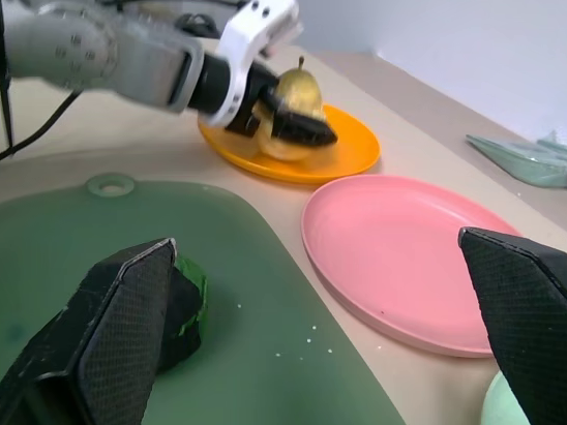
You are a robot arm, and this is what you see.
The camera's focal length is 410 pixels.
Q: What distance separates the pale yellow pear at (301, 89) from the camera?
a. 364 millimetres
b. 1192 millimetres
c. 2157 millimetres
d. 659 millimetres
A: a.
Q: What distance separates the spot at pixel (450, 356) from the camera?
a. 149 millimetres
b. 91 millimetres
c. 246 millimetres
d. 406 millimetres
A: c.
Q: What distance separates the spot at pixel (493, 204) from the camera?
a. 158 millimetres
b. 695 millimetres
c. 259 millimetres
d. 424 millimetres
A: d.
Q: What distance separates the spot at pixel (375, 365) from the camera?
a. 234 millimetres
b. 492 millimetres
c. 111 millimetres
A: a.
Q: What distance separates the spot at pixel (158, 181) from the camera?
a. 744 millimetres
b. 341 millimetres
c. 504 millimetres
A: b.
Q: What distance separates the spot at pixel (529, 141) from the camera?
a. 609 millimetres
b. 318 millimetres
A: a.
